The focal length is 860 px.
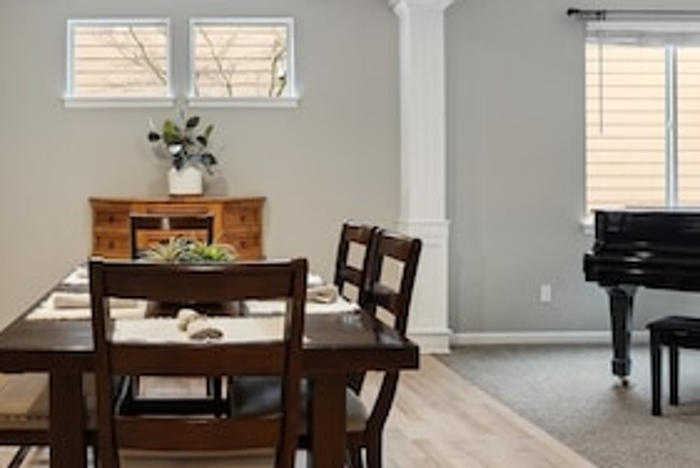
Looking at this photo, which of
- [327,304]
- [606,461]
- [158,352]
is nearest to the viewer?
[158,352]

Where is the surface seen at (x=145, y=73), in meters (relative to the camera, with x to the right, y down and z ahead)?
(-1.45, -1.14, 5.94)

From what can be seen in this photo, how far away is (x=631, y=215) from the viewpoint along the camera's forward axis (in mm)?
4771

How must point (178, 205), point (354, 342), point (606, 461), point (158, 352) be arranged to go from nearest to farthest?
point (158, 352) < point (354, 342) < point (606, 461) < point (178, 205)

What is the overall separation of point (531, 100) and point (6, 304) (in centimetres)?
396

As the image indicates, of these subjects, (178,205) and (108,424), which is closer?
(108,424)

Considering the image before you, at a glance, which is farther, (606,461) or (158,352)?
(606,461)

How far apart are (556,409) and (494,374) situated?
803 mm

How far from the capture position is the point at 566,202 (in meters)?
6.44

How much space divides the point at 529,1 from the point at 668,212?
2265 mm

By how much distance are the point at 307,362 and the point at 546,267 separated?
4.58 m

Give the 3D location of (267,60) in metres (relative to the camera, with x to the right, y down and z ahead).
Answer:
(-0.60, -1.23, 6.10)

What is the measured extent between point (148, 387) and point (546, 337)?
312 cm

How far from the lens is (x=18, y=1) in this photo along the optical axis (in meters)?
5.67

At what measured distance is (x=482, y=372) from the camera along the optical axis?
5.32 meters

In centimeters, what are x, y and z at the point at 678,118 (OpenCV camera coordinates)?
(227, -82, 666)

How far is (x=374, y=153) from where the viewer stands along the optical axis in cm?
620

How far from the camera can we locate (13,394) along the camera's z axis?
2414 mm

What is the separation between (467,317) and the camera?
631 cm

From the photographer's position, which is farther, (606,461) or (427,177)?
(427,177)

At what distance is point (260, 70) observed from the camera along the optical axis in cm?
609

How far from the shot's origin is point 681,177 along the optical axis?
6.65 meters

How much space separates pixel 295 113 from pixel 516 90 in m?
1.56
